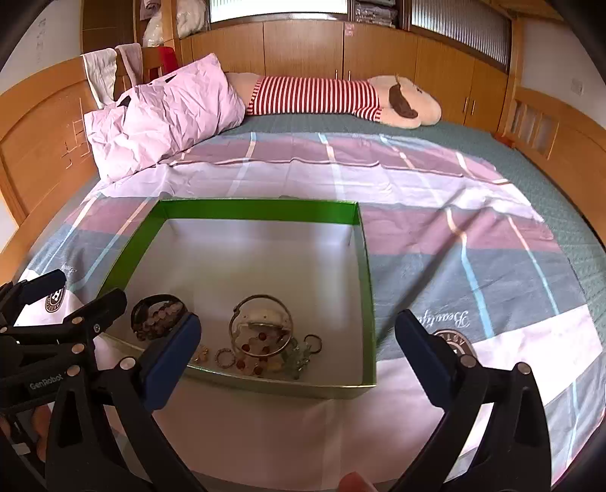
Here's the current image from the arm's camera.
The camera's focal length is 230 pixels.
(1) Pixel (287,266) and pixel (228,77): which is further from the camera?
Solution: Pixel (228,77)
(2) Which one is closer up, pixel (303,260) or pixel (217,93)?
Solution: Pixel (303,260)
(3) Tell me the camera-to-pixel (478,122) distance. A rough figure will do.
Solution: 95 cm
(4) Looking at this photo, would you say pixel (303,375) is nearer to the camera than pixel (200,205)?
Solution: Yes
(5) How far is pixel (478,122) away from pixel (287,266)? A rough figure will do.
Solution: 150 cm
